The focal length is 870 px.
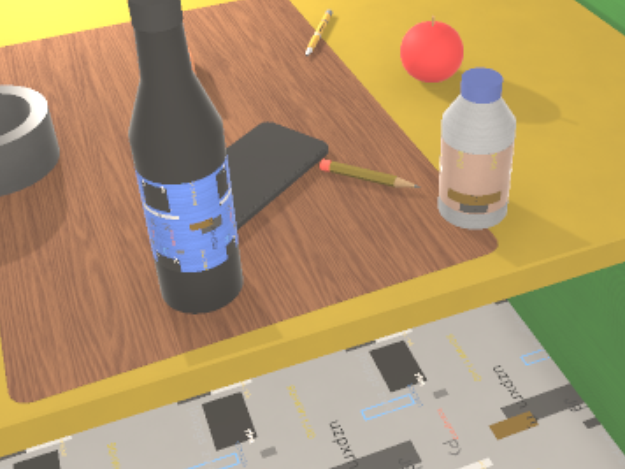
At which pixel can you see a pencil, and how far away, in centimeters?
(366, 174), 72.8 centimeters

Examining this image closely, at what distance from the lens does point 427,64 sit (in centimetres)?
81.7

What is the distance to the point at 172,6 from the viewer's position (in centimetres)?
49.4

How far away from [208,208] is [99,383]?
134 mm

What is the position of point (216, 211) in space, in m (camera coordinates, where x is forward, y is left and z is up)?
(0.578, 0.063, 0.015)

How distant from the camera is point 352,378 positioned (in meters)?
1.389

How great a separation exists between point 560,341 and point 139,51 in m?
1.005

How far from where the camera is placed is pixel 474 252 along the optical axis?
2.163 ft

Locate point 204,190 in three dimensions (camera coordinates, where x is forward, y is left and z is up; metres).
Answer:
(0.561, 0.069, 0.028)

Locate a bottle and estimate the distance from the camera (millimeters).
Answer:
(476, 153), 632 millimeters

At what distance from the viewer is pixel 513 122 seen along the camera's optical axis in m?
0.636

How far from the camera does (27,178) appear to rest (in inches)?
29.41

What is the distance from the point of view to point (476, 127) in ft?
2.046

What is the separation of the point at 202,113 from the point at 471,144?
20.6 cm

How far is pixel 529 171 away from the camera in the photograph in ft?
2.406
